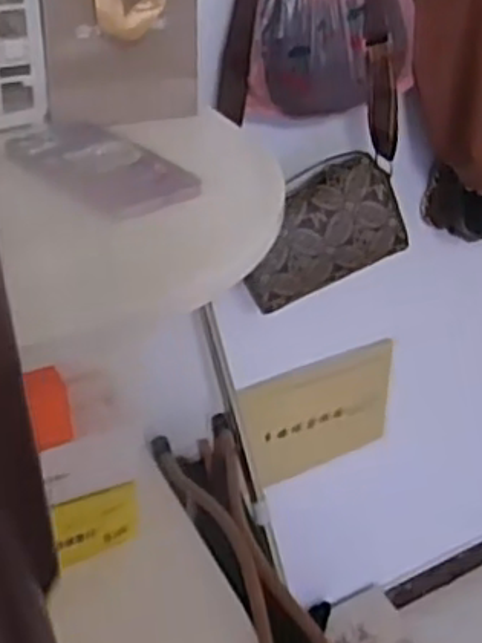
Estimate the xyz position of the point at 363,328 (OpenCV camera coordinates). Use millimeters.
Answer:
(278, 15, 1928)

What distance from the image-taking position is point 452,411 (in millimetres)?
1890

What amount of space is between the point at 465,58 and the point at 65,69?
2.096 feet

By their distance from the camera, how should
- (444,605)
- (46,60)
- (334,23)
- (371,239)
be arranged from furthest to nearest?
(444,605) > (371,239) > (334,23) > (46,60)

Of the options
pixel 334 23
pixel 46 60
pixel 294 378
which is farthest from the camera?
pixel 294 378

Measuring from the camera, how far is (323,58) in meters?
0.981

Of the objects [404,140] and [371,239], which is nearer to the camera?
[371,239]

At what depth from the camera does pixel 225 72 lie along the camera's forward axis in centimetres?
101.3

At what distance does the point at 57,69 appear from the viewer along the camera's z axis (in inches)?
27.57

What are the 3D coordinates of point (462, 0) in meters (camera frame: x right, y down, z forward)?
(0.311, -0.448, 1.129)

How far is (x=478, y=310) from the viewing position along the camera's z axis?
71.33 inches

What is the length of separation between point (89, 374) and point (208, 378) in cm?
26.3

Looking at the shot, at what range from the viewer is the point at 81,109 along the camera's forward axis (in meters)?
0.724

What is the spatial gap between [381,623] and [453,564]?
291 mm

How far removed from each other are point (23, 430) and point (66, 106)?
463mm

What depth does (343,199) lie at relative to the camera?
1.077m

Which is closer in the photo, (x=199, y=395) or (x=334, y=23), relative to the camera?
(x=334, y=23)

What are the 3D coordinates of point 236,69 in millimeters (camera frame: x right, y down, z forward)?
(-7, -304, 1002)

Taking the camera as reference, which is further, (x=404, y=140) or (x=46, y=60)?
(x=404, y=140)

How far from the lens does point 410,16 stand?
106.0 centimetres

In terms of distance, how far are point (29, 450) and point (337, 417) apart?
3.823 ft

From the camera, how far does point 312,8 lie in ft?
3.135

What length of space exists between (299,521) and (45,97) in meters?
1.318
